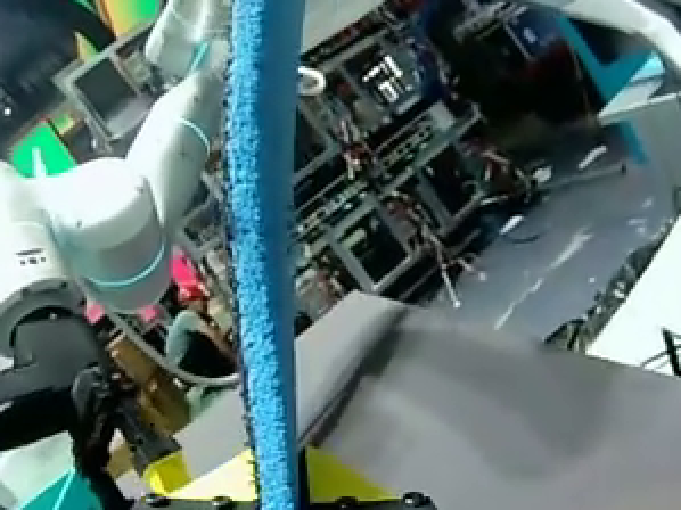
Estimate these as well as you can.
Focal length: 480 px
point-to-point distance point (33,130)–the insole at (272,187) (metres) = 6.84
the insole at (272,187) camera distance (metres) = 0.07
point (470,62) distance to camera (metres) = 4.54
larger camera distance point (431,165) or point (33,130) = point (33,130)
extra depth of point (10,479) over point (94,476) (metres) = 3.24
